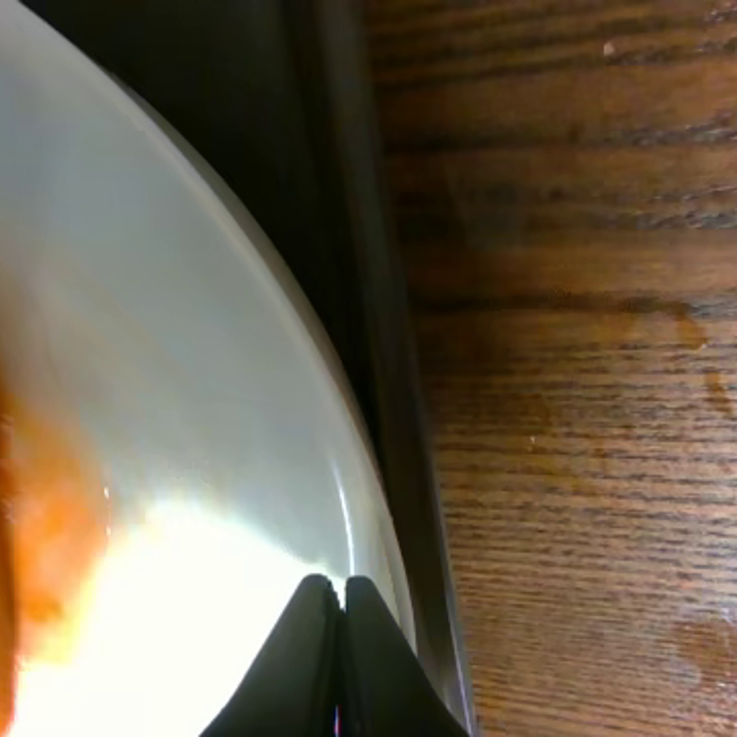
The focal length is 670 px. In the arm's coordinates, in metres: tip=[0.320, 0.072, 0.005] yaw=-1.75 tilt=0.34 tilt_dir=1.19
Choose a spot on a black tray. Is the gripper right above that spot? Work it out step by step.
Black tray: pixel (248, 68)
Going straight down, the gripper lands at: (356, 567)
Gap right in the picture ≈ -0.016 m
Gap up in the picture ≈ 0.072 m
Picture right, in the arm's axes = (cos(yaw), sin(yaw)) = (cos(-1.75), sin(-1.75)) = (-0.178, -0.984)
Picture up, in the arm's axes = (-sin(yaw), cos(yaw)) = (0.984, -0.178)
Move = gap right · picture right + gap up · picture up = -0.016 · (-0.178, -0.984) + 0.072 · (0.984, -0.178) = (0.074, 0.003) m
Target = tip + move = (0.320, 0.072) + (0.074, 0.003) = (0.394, 0.075) m
Length of the move = √(0.074² + 0.003²) = 0.074 m
Lined up (within 0.02 m)? 0.074 ≥ 0.02, so no
